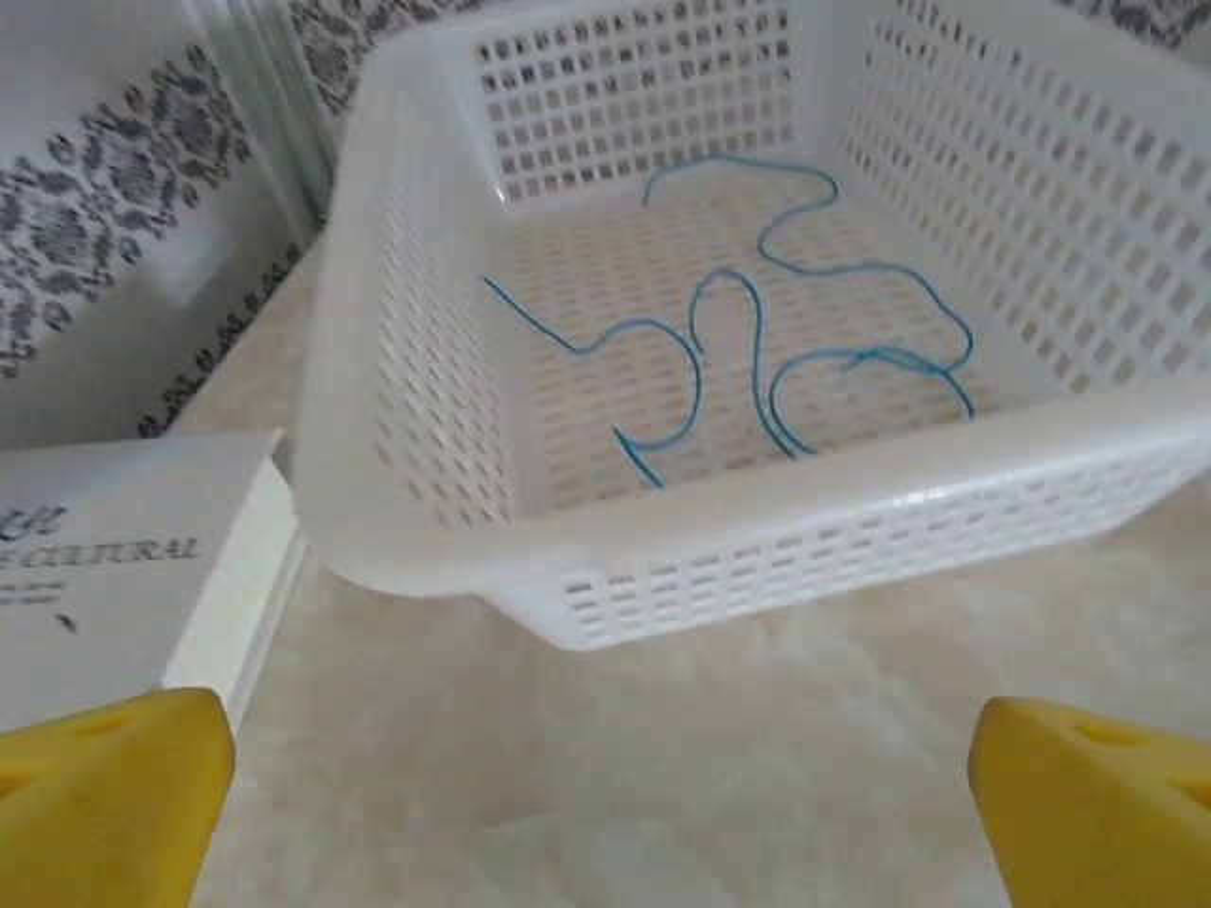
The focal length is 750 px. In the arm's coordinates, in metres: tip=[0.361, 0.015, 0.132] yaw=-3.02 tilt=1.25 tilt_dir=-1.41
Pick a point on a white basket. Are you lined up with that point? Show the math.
White basket: at (757, 570)
Spot straight below the gripper: below the image
Error right in the image ~ 0.032 m
Error up in the image ~ 0.075 m
Image right, in the arm's axes = (cos(yaw), sin(yaw)) = (cos(-3.02), sin(-3.02)) = (-0.993, -0.121)
Image up, in the arm's axes = (-sin(yaw), cos(yaw)) = (0.121, -0.993)
Move = error right * image right + error up * image up = 0.032 * (-0.993, -0.121) + 0.075 * (0.121, -0.993) = (-0.023, -0.078) m
Target = tip + move = (0.361, 0.015) + (-0.023, -0.078) = (0.338, -0.063) m
Length of the move = sqrt((-0.023)**2 + (-0.078)**2) = 0.081 m
Lined up (within 0.02 m)? 0.081 >= 0.02, so no
